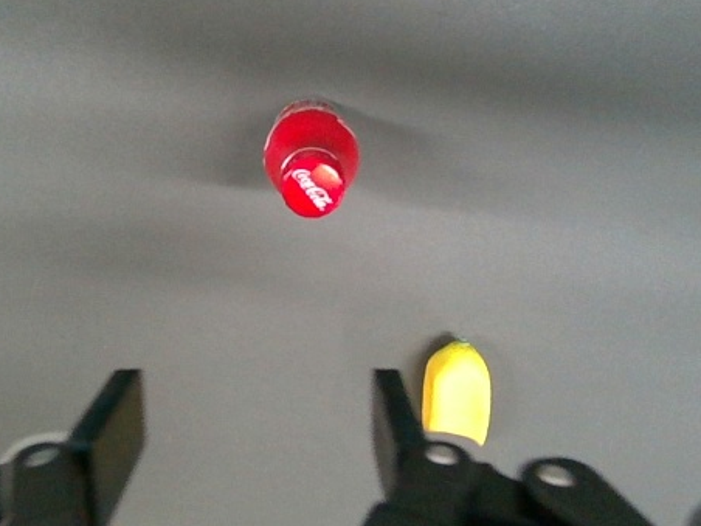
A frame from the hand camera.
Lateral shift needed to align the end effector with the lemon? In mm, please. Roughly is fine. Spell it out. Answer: right: one hundred twenty-eight millimetres
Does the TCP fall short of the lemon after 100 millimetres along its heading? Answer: yes
